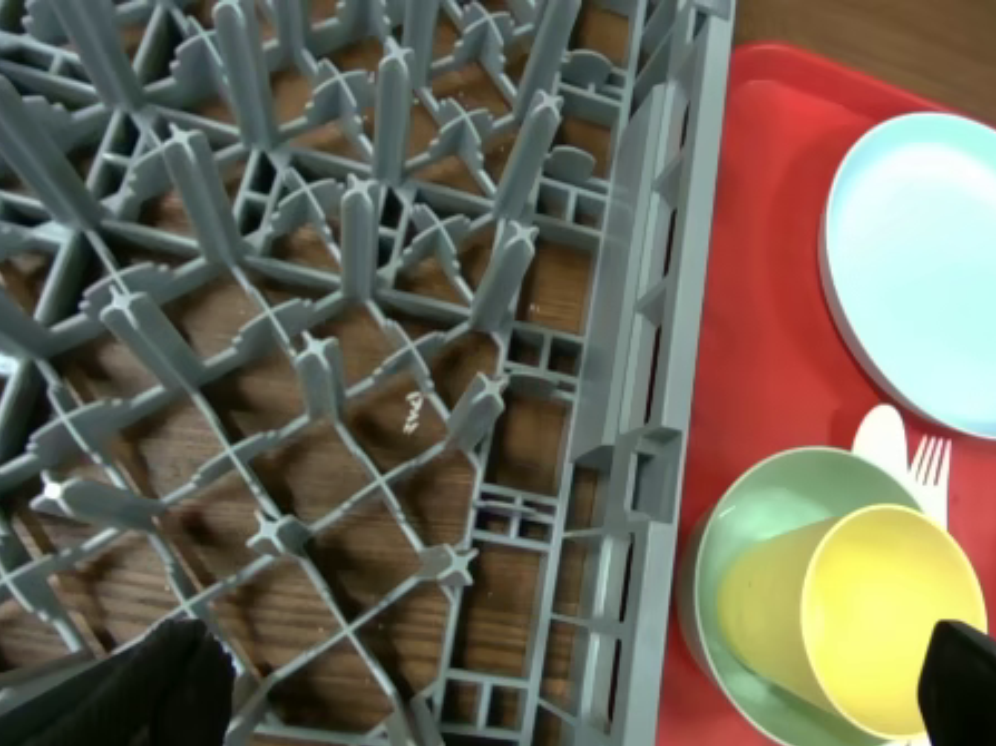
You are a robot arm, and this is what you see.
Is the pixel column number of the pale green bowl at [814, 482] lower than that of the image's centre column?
No.
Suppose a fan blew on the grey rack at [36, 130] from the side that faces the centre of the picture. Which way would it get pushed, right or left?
Left.
